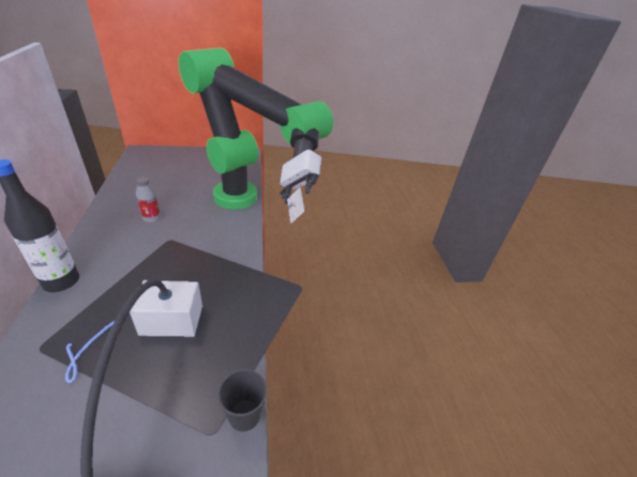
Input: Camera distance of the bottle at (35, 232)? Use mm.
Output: 707 mm
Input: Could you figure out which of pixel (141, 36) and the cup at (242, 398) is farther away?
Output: Pixel (141, 36)
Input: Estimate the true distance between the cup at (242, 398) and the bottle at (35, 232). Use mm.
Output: 524 mm
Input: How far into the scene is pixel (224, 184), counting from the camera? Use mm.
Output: 1097 mm
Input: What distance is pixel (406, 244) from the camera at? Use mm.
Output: 2514 mm
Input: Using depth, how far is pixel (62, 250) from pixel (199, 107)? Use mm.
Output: 774 mm
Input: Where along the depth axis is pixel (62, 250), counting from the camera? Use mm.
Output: 772 mm
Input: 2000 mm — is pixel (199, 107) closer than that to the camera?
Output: Yep
